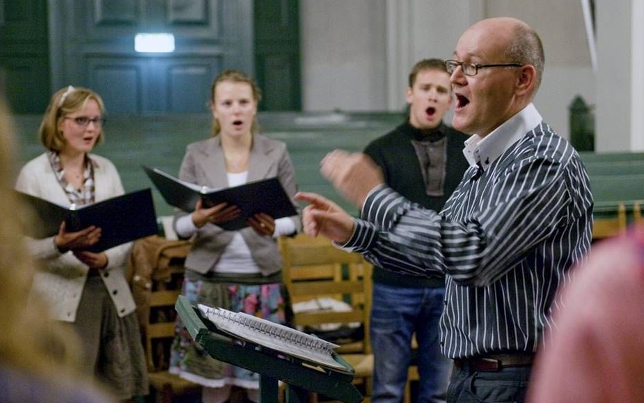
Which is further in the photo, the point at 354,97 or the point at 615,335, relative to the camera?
the point at 354,97

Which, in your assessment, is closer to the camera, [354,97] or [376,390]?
[376,390]

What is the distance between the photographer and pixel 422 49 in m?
9.60

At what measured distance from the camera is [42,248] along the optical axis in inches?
147

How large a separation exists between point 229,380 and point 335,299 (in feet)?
3.56

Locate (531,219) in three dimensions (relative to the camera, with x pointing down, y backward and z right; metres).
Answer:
(0.04, -2.09, 0.44)

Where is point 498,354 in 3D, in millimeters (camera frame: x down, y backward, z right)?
(339, -2200, 392)

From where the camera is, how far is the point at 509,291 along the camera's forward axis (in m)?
2.17

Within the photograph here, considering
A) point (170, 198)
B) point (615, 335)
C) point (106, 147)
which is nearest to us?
point (615, 335)

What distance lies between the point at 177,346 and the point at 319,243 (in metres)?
0.93

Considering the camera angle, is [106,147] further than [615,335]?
Yes

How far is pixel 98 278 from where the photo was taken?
3.82 m

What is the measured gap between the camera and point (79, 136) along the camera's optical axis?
3828 mm

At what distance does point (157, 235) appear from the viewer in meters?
4.87

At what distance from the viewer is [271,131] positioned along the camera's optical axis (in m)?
7.97

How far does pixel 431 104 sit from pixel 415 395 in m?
1.53

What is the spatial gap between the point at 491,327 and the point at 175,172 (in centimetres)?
501

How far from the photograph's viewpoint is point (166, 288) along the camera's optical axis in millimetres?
4506

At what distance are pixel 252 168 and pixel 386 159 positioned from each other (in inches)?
20.9

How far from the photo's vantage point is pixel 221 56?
9.88m

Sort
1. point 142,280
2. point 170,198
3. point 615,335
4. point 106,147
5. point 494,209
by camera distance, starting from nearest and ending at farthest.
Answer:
point 615,335 < point 494,209 < point 170,198 < point 142,280 < point 106,147

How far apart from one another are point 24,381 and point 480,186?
1711mm

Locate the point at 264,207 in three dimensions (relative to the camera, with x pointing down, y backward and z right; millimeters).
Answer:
(20, -3626, -211)
